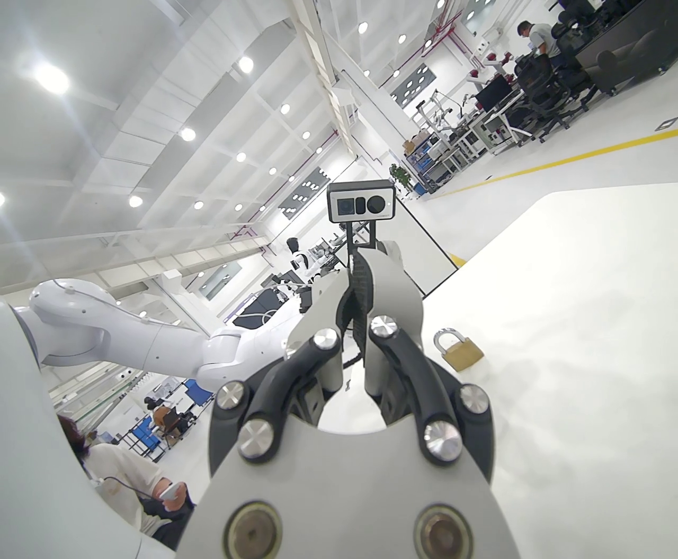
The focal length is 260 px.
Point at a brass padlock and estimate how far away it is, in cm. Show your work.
Position in the image: (464, 352)
Endpoints: (445, 359), (466, 337)
Apparent span = sqrt((466 - 445)**2 + (359 - 337)**2) = 30 px
True span ~ 4.0 cm
Distance = focal length * true span / apparent span = 260 * 4.0 / 30 = 34.7 cm
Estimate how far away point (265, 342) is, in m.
0.46
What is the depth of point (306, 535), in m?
0.05
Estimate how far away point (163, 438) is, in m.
4.78
